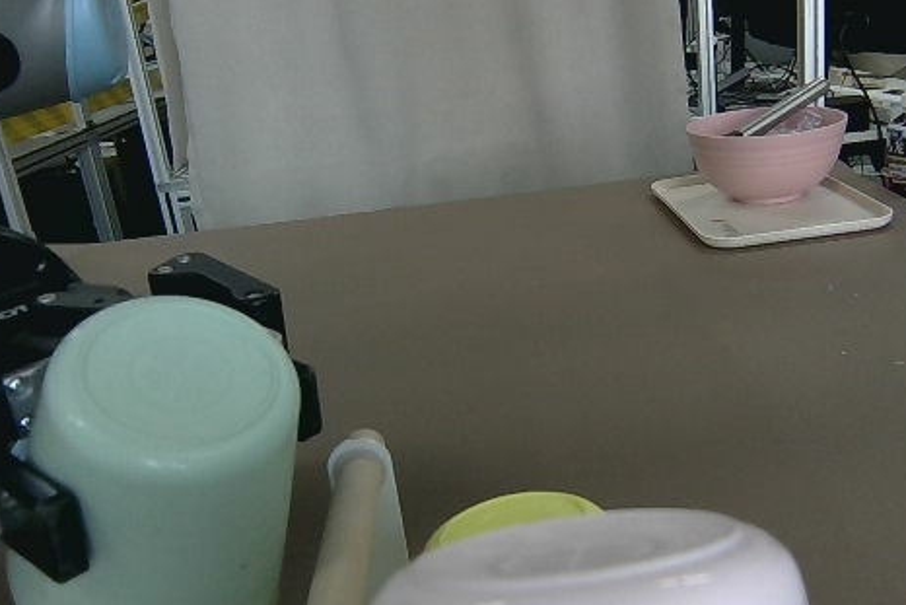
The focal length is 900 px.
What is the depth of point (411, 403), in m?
0.710
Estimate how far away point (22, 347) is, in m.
0.281
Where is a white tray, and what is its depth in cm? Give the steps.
Location: (831, 209)
Endpoints: (673, 211), (891, 214)
Apparent span = √((891 - 673)² + (214 - 211)²) = 218 px
Real span ≈ 25.6 cm
Distance = focal length × real span / apparent span = 900 × 25.6 / 218 = 105.7 cm
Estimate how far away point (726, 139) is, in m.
1.071
